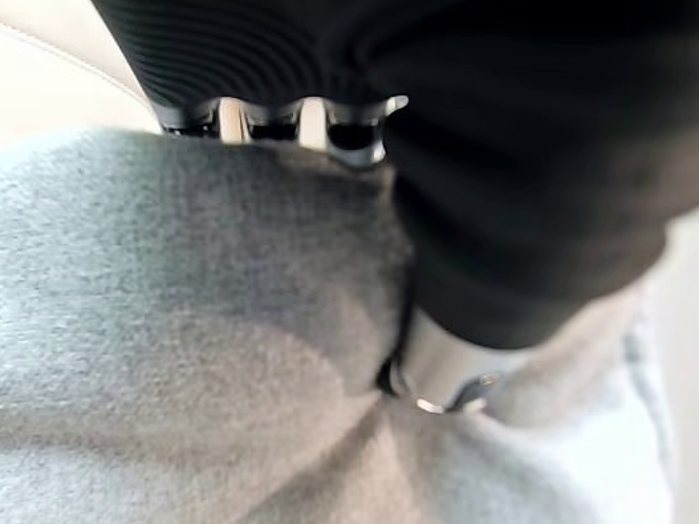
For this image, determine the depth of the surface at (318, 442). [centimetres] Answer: 10.2 centimetres
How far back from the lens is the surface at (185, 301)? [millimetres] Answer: 93 millimetres
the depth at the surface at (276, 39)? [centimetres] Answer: 6.9 centimetres
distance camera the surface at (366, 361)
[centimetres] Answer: 9.9 centimetres
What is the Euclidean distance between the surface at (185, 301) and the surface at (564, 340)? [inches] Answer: 4.4 inches
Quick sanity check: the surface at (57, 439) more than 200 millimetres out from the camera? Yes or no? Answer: No
